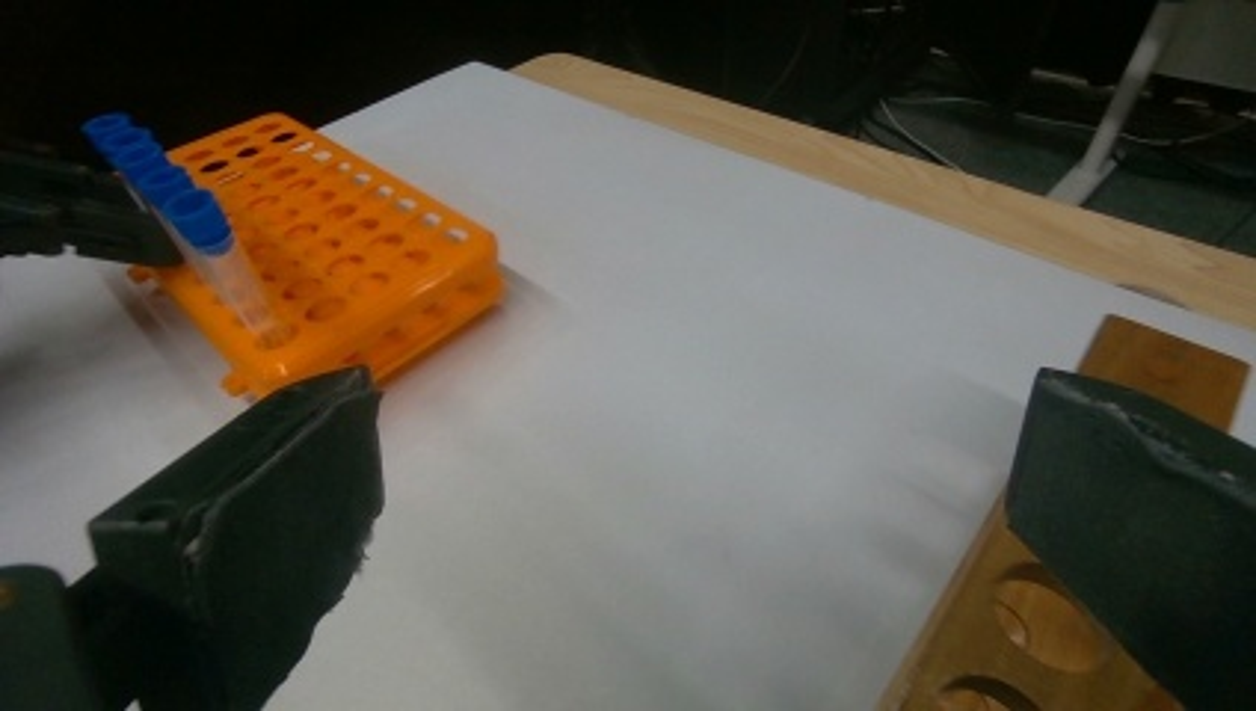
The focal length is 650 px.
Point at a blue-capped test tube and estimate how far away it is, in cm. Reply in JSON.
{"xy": [194, 214], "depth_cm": 21.2}
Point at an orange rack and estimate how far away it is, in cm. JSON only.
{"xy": [377, 271], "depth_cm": 29.7}
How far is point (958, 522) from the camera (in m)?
0.238
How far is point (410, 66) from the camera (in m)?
1.218
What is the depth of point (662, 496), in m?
0.256
